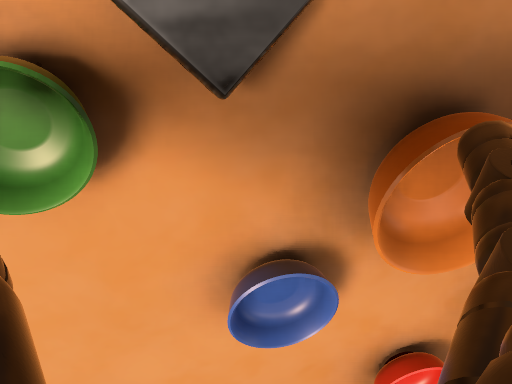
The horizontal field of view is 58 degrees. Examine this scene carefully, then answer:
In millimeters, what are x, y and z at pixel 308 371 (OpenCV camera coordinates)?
(44, 149, 384)

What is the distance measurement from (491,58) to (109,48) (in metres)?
0.186

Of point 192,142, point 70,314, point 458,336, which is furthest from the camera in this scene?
point 70,314

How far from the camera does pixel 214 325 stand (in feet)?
1.052

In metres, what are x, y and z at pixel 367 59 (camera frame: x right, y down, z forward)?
(0.053, -0.063, 0.221)

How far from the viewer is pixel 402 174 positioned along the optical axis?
0.215 metres

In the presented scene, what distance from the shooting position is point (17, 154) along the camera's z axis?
0.674 feet

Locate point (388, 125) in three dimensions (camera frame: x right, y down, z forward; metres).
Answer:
(0.071, -0.036, 0.247)

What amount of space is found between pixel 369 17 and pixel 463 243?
5.78 inches

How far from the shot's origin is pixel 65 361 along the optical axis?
12.25 inches

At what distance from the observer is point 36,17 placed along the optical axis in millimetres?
180

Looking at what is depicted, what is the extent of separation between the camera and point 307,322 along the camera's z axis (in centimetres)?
30.5

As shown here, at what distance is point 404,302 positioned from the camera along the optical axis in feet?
1.153

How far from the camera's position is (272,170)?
0.250 m

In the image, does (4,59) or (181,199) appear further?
(181,199)

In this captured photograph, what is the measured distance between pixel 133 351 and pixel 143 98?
191mm

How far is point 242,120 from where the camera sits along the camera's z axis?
227 mm

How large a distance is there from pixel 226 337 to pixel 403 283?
134 mm

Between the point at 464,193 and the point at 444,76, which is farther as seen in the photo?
the point at 464,193

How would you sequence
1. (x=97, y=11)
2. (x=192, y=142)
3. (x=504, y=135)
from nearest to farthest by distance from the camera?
(x=504, y=135)
(x=97, y=11)
(x=192, y=142)

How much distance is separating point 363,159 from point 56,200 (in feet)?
0.522

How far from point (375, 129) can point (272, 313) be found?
14.1 centimetres

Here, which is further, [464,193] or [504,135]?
[464,193]
